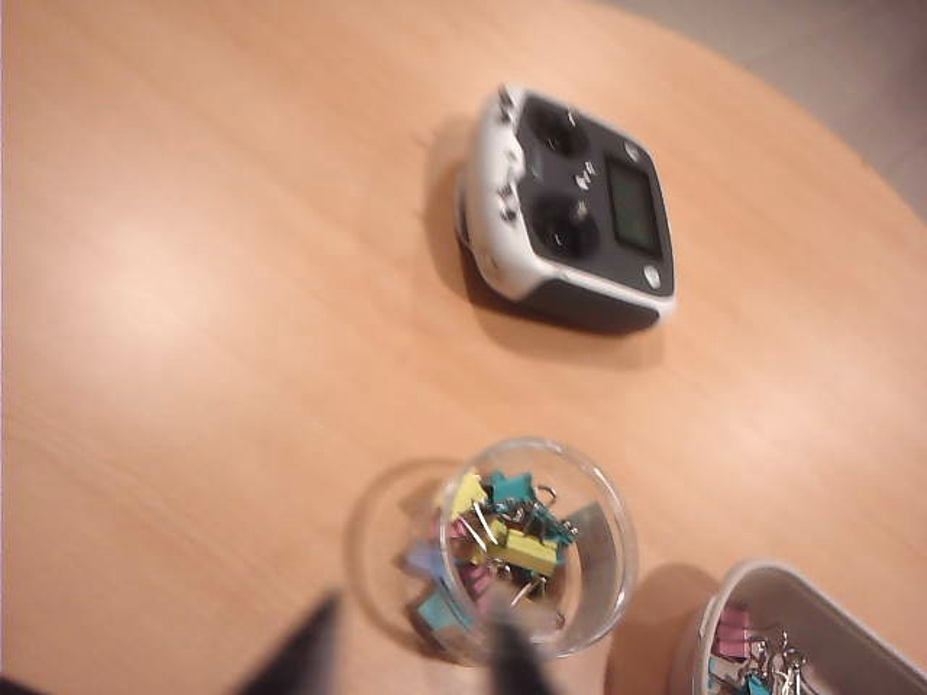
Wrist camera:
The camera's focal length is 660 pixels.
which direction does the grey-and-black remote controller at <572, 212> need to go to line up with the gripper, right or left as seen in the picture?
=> left
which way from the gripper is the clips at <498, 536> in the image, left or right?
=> right
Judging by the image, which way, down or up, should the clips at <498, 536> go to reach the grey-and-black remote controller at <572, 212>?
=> up
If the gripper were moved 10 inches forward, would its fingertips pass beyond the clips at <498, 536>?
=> yep
